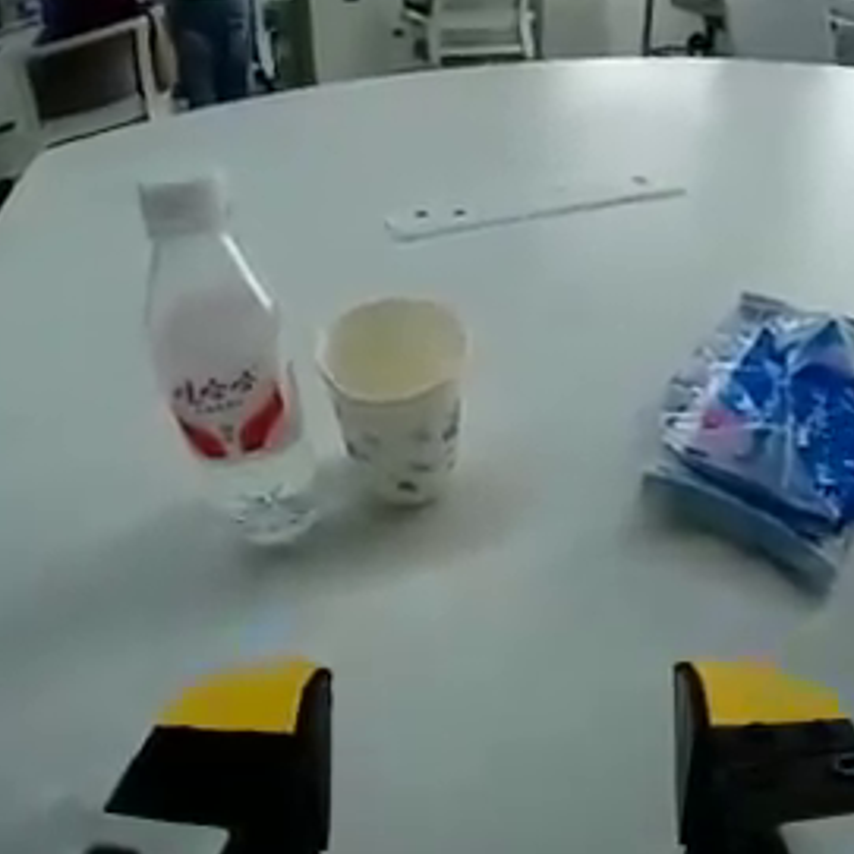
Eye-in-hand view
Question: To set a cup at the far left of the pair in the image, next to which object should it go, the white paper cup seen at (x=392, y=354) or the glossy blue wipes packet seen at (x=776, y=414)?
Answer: the white paper cup

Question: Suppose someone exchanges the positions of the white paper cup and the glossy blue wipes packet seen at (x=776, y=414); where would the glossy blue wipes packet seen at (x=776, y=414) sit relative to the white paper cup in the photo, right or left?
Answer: left

